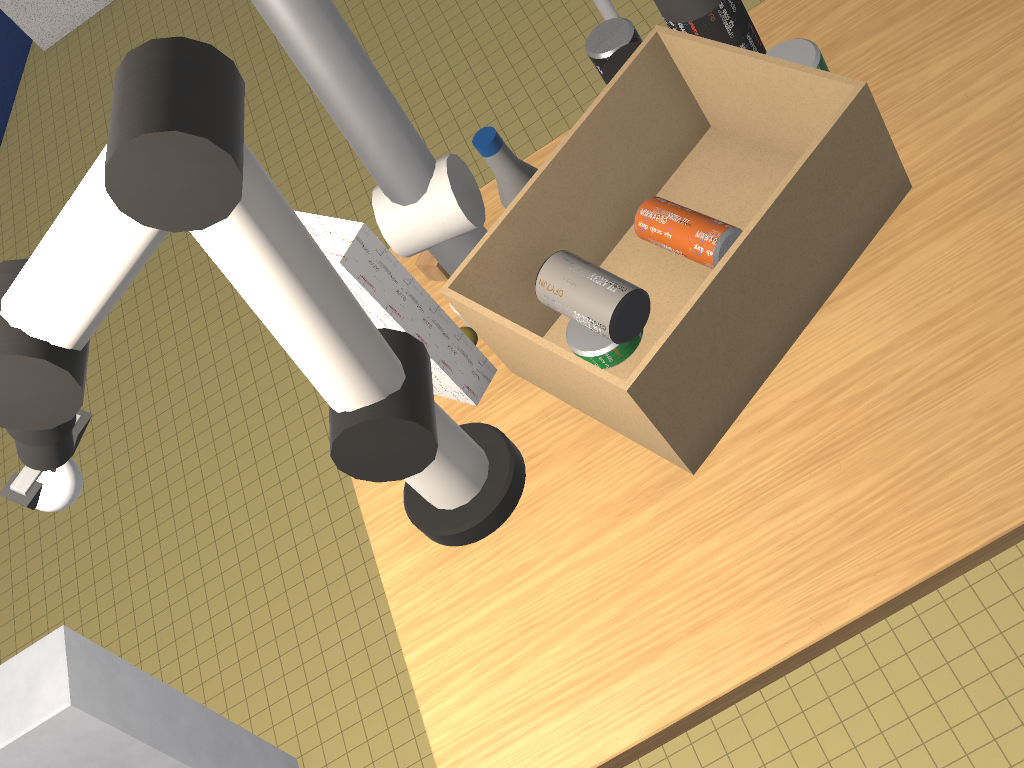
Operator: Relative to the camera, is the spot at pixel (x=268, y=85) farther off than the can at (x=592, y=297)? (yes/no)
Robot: Yes
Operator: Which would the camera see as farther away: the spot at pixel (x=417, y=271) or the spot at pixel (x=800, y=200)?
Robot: spot at pixel (x=417, y=271)
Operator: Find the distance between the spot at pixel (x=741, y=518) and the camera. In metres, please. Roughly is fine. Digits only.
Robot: 1.4
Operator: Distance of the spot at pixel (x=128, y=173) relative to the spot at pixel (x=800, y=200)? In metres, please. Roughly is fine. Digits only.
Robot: 0.7
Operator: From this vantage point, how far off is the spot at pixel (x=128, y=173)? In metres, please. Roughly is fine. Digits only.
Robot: 1.1
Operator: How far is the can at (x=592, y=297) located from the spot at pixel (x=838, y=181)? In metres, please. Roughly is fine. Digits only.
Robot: 0.3
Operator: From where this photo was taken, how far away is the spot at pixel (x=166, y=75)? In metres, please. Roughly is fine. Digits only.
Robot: 1.1
